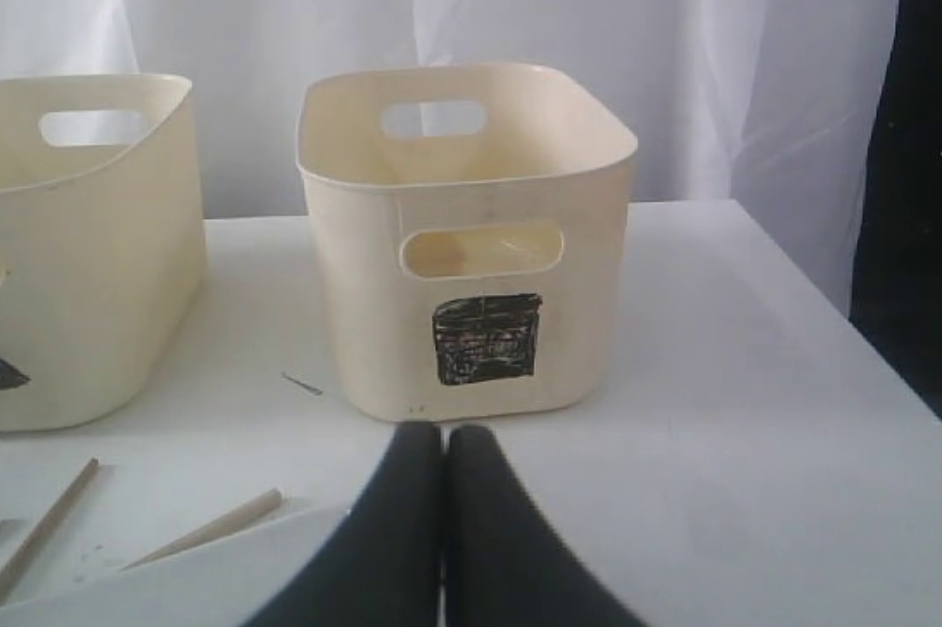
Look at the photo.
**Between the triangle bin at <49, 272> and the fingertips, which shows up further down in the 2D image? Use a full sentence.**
In the 2D image, the fingertips appear further down.

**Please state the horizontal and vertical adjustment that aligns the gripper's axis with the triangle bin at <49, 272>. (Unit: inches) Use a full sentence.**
To center the triangle bin at <49, 272> on the tool axis, the gripper moves 7.4 inches left and 3.3 inches down.

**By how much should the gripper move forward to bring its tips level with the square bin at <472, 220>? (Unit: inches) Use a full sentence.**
The fingertips would come level with the square bin at <472, 220> after a forward move of 10.2 inches.

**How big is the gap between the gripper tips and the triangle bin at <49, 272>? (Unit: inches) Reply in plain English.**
Distance from the fingertips to the triangle bin at <49, 272>: 14.0 inches.

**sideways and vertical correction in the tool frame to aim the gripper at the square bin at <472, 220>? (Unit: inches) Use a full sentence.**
To line the gripper up with the square bin at <472, 220> in its own frame, it should move 0.7 inches right and 1.9 inches down.

